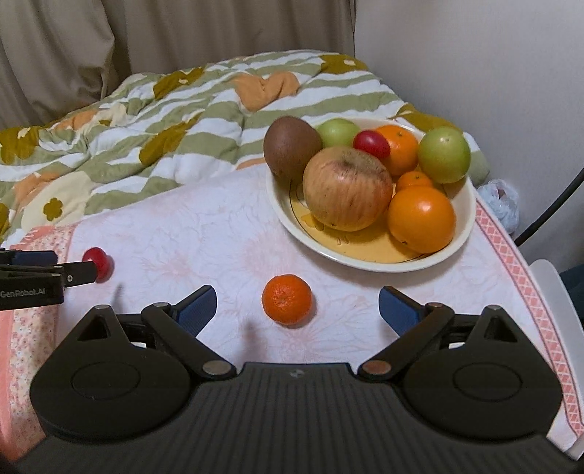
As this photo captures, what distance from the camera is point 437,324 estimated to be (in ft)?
0.25

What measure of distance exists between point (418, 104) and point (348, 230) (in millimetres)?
890

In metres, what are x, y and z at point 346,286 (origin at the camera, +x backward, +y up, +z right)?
(-0.212, -0.049, 0.040)

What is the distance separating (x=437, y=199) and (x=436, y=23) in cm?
80.6

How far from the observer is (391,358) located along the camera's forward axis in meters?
0.06

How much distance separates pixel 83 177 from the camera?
0.56 metres

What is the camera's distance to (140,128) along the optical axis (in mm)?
728

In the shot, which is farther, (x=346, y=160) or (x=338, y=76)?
(x=338, y=76)

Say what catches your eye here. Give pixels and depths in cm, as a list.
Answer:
- white wall (493, 55): 46.3 cm
- apple (347, 189): 18.9 cm
- small mandarin (287, 299): 17.9 cm
- kiwi (290, 148): 22.5 cm
- cream bowl (367, 265): 18.4 cm

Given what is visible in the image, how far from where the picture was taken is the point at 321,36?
116.6cm

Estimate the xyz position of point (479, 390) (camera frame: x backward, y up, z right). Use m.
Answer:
(-0.041, -0.036, 0.040)

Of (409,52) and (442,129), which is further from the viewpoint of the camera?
(409,52)

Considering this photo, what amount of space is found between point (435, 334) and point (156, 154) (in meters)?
0.71

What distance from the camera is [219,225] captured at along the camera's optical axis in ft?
0.83

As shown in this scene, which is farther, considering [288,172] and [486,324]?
[288,172]

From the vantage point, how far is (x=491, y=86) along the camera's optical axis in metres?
0.52

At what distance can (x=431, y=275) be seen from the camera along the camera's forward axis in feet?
0.69

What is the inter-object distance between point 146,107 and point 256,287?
0.93 m
